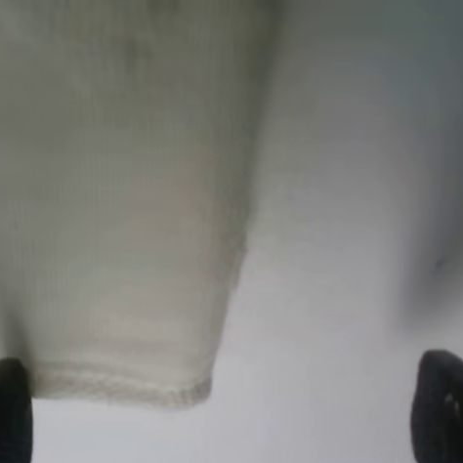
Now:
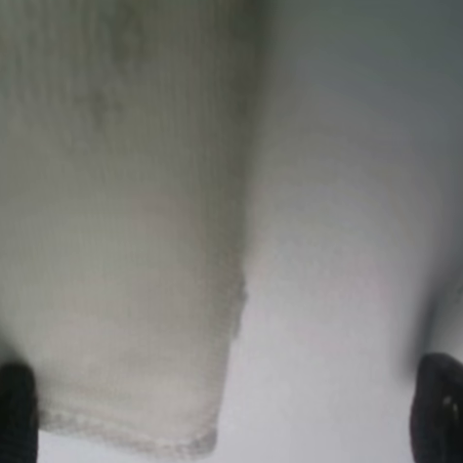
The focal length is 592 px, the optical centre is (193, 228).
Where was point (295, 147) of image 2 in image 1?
[325, 77]
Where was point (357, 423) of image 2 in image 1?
[354, 354]
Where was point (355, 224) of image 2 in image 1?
[371, 156]
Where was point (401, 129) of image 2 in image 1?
[421, 69]
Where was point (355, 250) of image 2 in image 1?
[368, 181]
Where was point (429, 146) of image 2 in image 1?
[444, 88]
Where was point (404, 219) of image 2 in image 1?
[416, 155]
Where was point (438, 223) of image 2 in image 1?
[445, 162]
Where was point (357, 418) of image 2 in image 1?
[354, 349]
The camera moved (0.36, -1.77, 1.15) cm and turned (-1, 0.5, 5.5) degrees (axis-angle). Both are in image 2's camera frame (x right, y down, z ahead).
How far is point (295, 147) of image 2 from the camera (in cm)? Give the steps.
Same point in image 1: (325, 77)
Lens distortion: small
Without the rotation = (325, 77) rotated by (1, -0.5, -5.5) degrees = (305, 54)
Disparity in y = 54 - 147 = -93 px
Pixels from centre = 54 - 228 = -174 px
Depth = (focal length * move down - pixels from centre * move ahead) / disparity = (592 * (-1.77) - (-174) * 1.15) / (-93) = (-1047.84 - (-200.1)) / (-93) = -847.74 / (-93) = 9.1 cm
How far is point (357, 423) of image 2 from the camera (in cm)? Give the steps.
Same point in image 1: (354, 354)
Lens distortion: small
Without the rotation = (354, 354) rotated by (1, -0.5, -5.5) degrees = (359, 327)
Disparity in y = 327 - 423 = -96 px
Pixels from centre = 327 - 228 = 99 px
Depth = (focal length * move down - pixels from centre * move ahead) / disparity = (592 * (-1.77) - 99 * 1.15) / (-96) = (-1047.84 - 113.85) / (-96) = -1161.69 / (-96) = 12.1 cm
